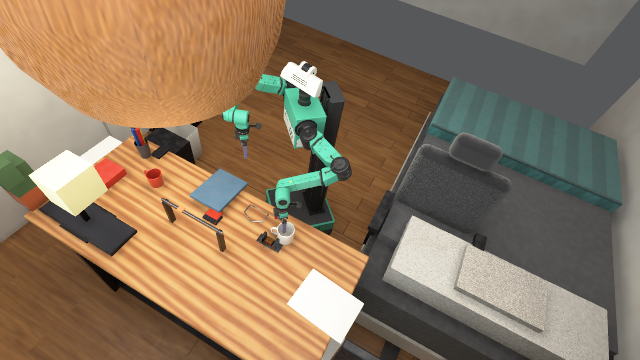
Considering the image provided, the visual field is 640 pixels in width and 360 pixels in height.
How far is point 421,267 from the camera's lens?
71.70 inches

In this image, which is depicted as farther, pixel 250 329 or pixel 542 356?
pixel 542 356

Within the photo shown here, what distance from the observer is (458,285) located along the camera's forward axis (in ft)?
5.707

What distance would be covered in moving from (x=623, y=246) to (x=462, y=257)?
1347 mm

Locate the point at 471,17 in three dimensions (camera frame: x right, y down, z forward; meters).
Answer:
(2.302, -2.469, 5.184)

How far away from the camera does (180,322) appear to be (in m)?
2.028

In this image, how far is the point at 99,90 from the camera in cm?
67.8

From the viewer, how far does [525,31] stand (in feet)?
16.331

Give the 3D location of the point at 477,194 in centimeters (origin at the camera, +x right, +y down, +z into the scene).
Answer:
(85.7, 7.9, 185.6)

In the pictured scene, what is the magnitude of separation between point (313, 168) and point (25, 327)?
198.8 centimetres

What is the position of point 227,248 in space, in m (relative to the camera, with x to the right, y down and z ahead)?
(-0.470, 0.348, 1.733)

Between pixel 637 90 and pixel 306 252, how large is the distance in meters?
3.399

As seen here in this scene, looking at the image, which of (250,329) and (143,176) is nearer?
(250,329)

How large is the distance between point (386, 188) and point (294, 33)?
2638 mm

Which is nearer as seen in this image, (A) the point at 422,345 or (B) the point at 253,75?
(B) the point at 253,75

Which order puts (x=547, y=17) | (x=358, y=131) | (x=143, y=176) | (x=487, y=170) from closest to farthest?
1. (x=487, y=170)
2. (x=143, y=176)
3. (x=358, y=131)
4. (x=547, y=17)

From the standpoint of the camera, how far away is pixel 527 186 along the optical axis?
7.957 feet

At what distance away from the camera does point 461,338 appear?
5.856 ft

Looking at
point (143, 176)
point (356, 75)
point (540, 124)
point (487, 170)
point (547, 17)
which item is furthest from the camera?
point (547, 17)

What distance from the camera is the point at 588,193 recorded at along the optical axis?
2359 millimetres

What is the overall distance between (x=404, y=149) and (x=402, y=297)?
1830 millimetres

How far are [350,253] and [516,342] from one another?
3.071 feet

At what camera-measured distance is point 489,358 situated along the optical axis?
5.739ft
